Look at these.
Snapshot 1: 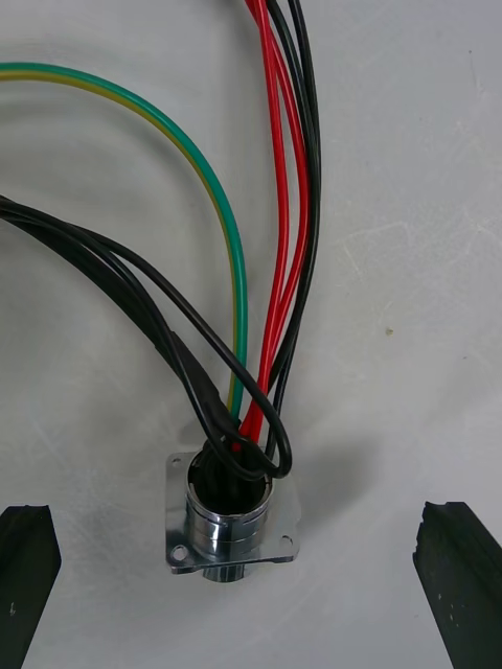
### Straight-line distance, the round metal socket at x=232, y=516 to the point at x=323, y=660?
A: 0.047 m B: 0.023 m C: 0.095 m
C

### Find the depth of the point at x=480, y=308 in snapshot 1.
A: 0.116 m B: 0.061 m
A

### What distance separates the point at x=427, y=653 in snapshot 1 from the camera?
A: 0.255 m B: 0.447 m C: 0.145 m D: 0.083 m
C

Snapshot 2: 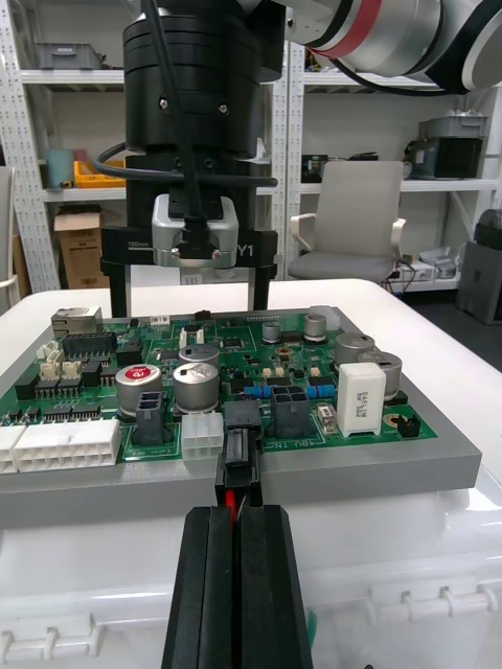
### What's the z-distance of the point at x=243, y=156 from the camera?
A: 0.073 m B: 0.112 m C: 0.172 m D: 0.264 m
D

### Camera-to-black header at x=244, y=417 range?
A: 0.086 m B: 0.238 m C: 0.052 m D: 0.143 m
D

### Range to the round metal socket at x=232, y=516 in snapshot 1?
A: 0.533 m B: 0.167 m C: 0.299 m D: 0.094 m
D

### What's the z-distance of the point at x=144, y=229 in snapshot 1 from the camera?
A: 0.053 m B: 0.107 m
B

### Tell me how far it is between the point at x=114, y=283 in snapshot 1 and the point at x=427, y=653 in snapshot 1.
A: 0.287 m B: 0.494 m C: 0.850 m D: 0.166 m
D

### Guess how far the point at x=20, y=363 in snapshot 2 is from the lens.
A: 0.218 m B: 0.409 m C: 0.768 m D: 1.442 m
A

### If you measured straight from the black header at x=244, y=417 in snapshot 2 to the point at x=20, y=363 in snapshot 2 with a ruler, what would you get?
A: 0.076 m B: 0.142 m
B

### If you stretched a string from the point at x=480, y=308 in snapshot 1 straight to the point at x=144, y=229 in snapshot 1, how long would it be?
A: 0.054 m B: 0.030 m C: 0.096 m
C

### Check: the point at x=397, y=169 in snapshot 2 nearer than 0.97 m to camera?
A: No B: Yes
A

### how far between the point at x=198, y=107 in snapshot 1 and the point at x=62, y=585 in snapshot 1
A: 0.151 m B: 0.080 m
A

